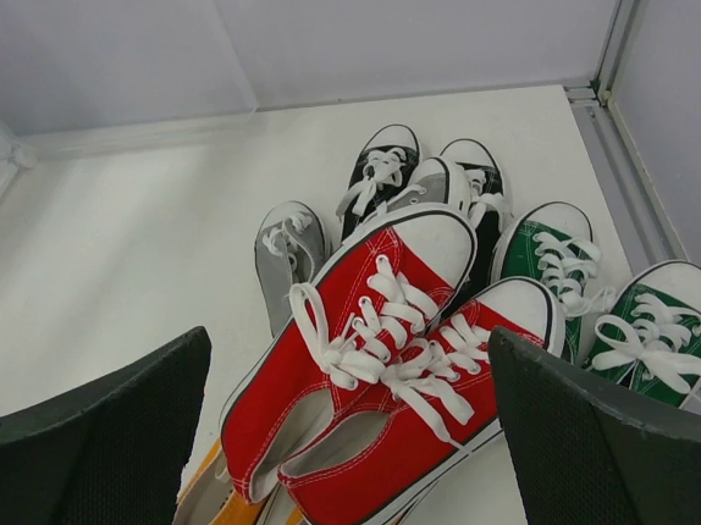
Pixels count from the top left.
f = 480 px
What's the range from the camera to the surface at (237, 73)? ~73.5 cm.
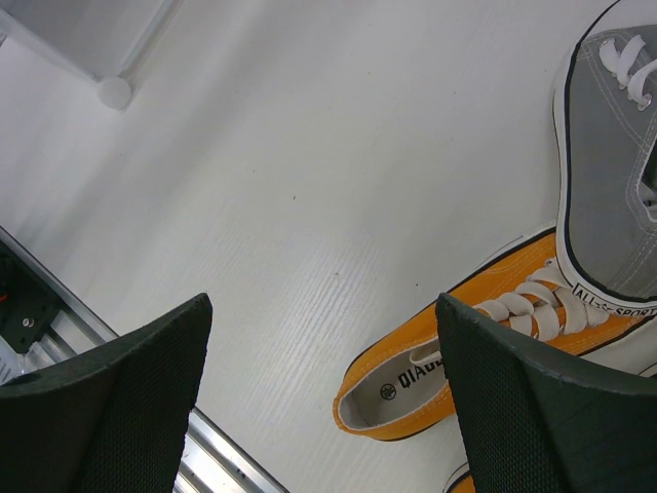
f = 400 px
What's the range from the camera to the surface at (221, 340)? ~36.5 cm.
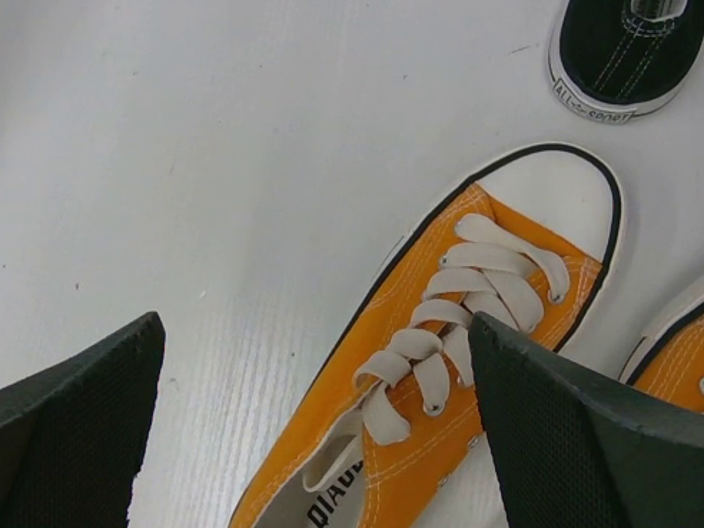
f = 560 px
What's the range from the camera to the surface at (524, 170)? ~24.7 cm.
